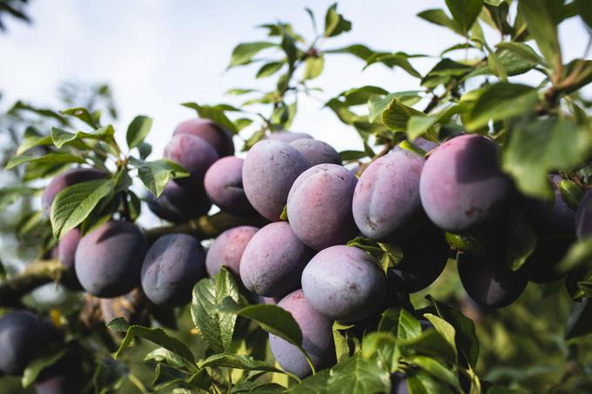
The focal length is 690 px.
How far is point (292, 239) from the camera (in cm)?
36.8
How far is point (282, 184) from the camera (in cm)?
38.4
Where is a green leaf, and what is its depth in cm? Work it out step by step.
Position in the image: (238, 363)
Endpoints: (199, 363), (290, 374)
Size in pixels = √((290 - 199)² + (374 - 363)²) = 92 px
Actual size ≈ 4.6 cm
Depth = focal length × actual size / size in pixels = 690 × 4.6 / 92 = 34.5 cm
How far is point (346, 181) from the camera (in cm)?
35.1
